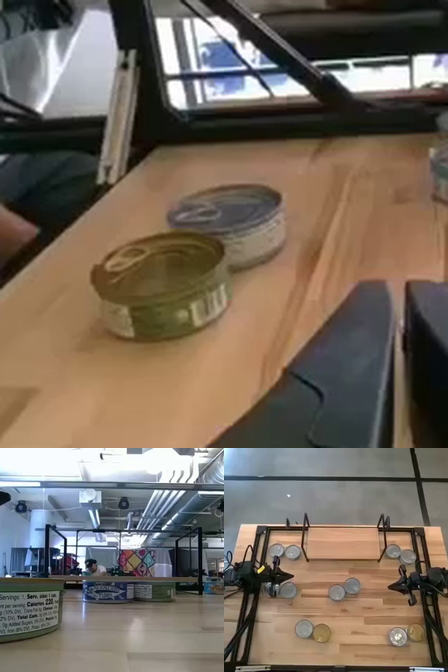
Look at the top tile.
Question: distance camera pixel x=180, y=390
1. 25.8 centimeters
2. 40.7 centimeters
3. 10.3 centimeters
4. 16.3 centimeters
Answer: 2. 40.7 centimeters

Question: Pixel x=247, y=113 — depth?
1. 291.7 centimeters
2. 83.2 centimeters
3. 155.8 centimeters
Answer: 2. 83.2 centimeters

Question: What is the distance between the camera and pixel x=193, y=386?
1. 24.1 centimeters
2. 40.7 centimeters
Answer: 2. 40.7 centimeters

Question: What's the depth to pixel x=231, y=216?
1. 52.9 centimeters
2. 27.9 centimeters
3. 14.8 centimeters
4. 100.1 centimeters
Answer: 1. 52.9 centimeters

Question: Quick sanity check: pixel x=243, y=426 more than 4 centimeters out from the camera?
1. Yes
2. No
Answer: 1. Yes

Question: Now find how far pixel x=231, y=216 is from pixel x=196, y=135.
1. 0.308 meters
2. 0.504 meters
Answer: 1. 0.308 meters

